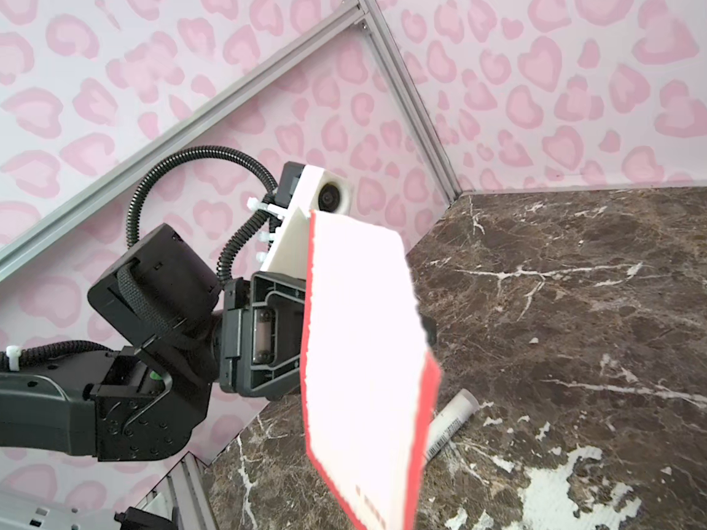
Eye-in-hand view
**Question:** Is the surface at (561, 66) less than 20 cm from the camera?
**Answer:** No

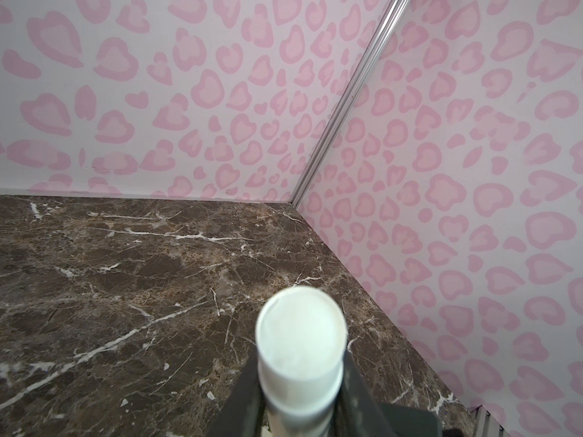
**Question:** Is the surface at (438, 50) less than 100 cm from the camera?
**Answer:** Yes

